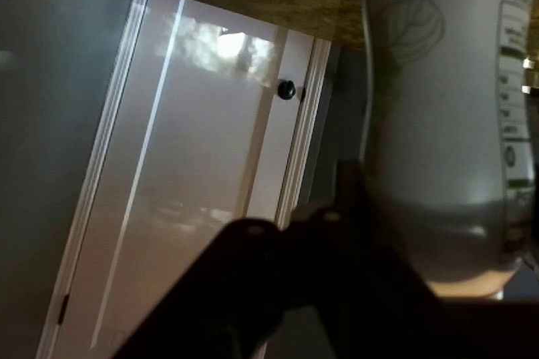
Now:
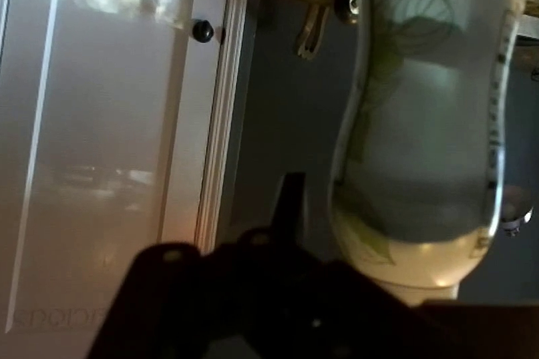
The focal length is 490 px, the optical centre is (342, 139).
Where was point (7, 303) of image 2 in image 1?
[94, 321]
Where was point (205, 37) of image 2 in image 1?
[288, 95]
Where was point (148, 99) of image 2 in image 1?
[234, 146]
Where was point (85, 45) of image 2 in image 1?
[187, 96]
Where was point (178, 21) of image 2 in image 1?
[266, 80]
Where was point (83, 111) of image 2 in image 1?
[179, 152]
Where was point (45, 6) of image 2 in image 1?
[159, 62]
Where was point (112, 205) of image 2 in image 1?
[193, 239]
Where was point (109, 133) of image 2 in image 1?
[198, 174]
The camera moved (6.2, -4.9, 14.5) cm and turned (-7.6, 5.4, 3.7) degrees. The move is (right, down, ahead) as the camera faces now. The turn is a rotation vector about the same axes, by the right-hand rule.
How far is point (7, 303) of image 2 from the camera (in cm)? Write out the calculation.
Same point in image 1: (94, 321)
Lens distortion: small
Corrected for the turn = (94, 321) rotated by (7.6, -5.4, -3.7) degrees = (56, 274)
Disparity in x = 56 - 7 = 49 px
Pixels from centre = 56 - 342 = -286 px
Depth = (focal length · move right - pixels from centre · move ahead) / disparity = (490 · 6.2 - (-286) · 14.5) / 49 = (3038 - (-4147)) / 49 = 7185 / 49 = 146.6 cm
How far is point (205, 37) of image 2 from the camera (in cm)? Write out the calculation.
Same point in image 1: (288, 95)
Lens distortion: small
Corrected for the turn = (288, 95) rotated by (7.6, -5.4, -3.7) degrees = (234, 32)
Disparity in x = 234 - 205 = 29 px
Pixels from centre = 234 - 342 = -108 px
Depth = (focal length · move right - pixels from centre · move ahead) / disparity = (490 · 6.2 - (-108) · 14.5) / 29 = (3038 - (-1566)) / 29 = 4604 / 29 = 158.8 cm
